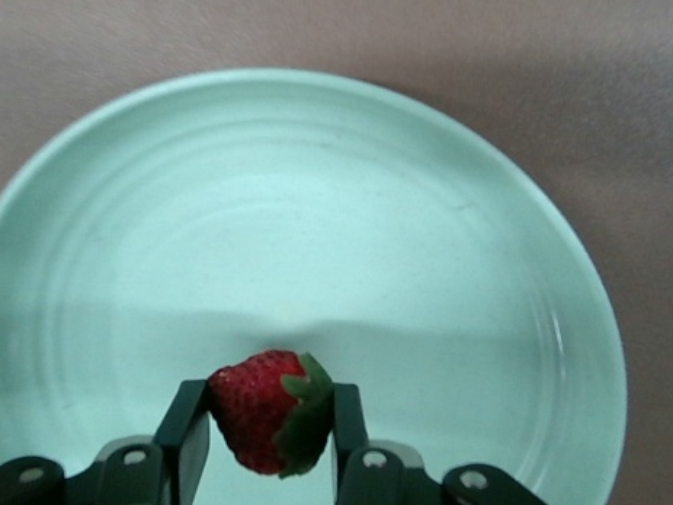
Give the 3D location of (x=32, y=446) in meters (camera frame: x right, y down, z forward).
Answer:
(-0.104, 0.066, 0.189)

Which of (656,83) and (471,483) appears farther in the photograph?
(656,83)

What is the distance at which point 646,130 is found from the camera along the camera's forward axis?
163mm

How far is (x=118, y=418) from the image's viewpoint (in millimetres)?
196

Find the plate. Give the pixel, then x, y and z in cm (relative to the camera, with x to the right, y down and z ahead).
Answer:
[96, 248], at (-7.7, -0.1, 17.7)

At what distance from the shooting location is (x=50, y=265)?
174 millimetres

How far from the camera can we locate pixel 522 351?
176 millimetres

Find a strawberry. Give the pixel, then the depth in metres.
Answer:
[266,409], 0.141 metres

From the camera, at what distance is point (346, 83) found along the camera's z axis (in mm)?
140

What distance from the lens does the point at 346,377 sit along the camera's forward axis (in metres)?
0.186

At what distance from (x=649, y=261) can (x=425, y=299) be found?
6.8 centimetres

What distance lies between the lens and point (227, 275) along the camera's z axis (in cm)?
17.9

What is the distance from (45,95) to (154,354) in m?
0.091

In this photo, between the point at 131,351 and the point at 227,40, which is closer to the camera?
the point at 227,40

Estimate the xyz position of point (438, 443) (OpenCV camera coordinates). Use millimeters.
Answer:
(33, 62, 189)

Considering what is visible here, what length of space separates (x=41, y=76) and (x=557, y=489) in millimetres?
204

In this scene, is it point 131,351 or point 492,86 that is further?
point 131,351

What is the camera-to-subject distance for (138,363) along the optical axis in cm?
19.0
